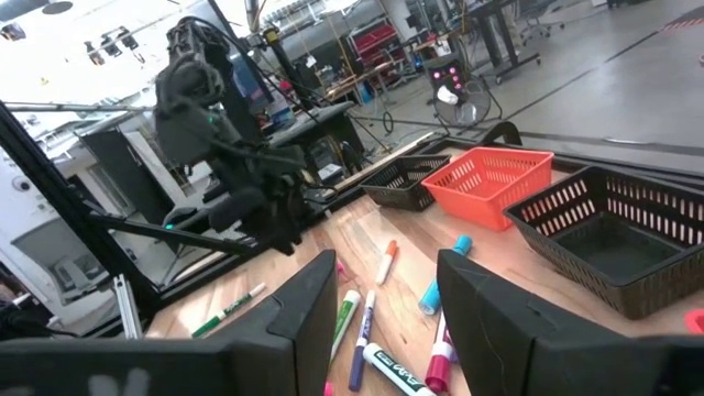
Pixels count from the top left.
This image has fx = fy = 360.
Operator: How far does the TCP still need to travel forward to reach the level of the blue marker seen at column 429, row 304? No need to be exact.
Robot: 21cm.
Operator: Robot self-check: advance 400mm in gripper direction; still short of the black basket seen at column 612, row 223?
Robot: No.
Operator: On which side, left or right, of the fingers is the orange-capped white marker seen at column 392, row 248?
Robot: Right.
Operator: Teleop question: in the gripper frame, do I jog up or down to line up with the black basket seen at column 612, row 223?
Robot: Down.
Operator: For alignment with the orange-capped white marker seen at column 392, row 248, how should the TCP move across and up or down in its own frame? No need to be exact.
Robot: Right 4cm, down 19cm.
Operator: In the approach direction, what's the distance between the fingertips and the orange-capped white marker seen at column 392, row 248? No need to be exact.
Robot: 35cm.
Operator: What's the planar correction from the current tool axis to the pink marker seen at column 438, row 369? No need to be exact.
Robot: Right 6cm, down 18cm.
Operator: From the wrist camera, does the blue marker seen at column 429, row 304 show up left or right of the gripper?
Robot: Right.
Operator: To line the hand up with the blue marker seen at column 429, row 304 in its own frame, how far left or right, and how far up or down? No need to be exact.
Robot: Right 7cm, down 18cm.
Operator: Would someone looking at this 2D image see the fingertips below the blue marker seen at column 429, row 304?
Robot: No.
